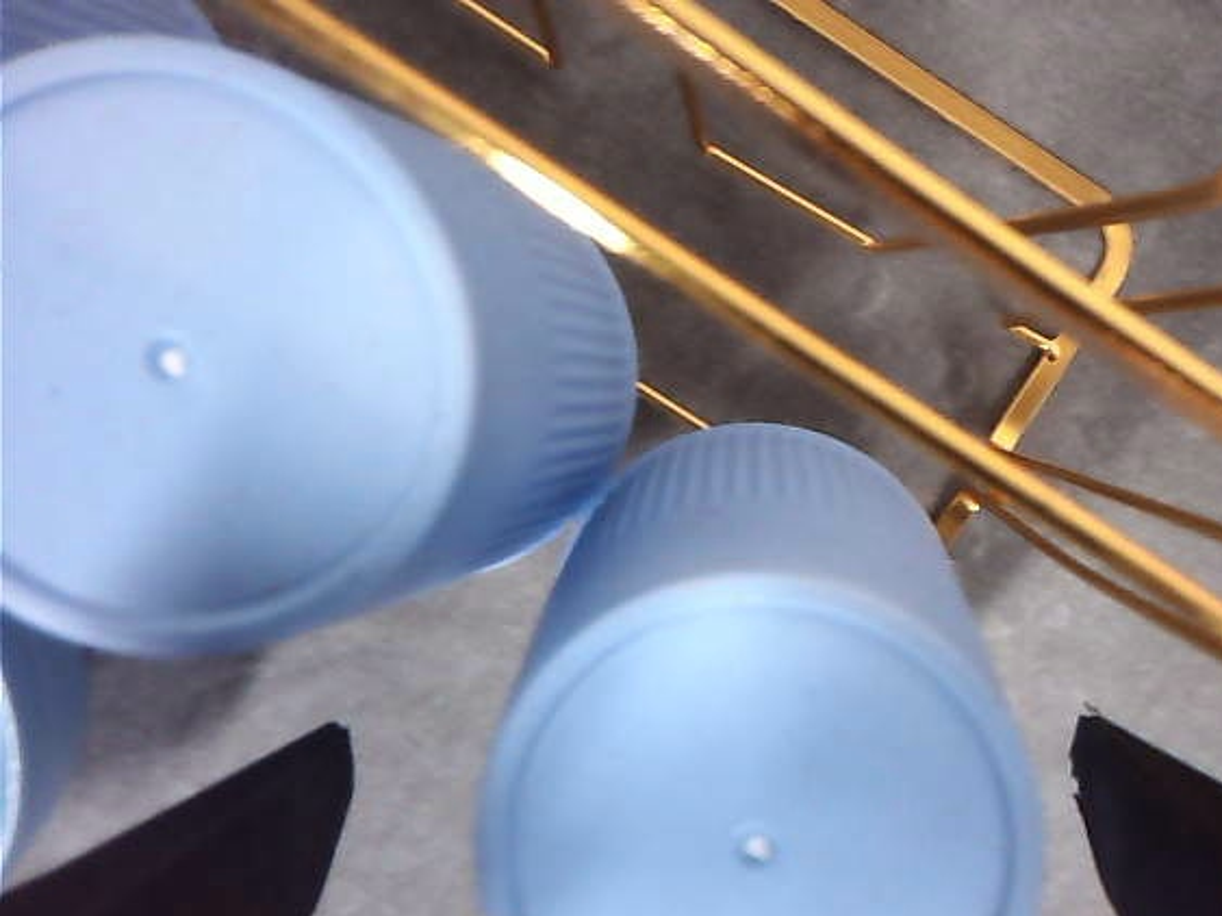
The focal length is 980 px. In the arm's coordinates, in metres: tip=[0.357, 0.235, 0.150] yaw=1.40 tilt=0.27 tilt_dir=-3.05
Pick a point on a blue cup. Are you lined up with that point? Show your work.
Blue cup: at (760, 830)
Going straight down, the gripper lands at: (719, 753)
Gap right in the image ≈ 0.006 m
Gap up in the image ≈ 0.003 m
Image right, in the arm's axes = (cos(yaw), sin(yaw)) = (cos(1.40), sin(1.40)) = (0.170, 0.985)
Image up, in the arm's axes = (-sin(yaw), cos(yaw)) = (-0.985, 0.170)
Move = gap right · image right + gap up · image up = 0.006 · (0.170, 0.985) + 0.003 · (-0.985, 0.170) = (-0.002, 0.006) m
Target = tip + move = (0.357, 0.235) + (-0.002, 0.006) = (0.355, 0.241) m
Length of the move = √((-0.002)² + 0.006²) = 0.006 m
Lined up (within 0.02 m)? 0.006 < 0.02, so yes
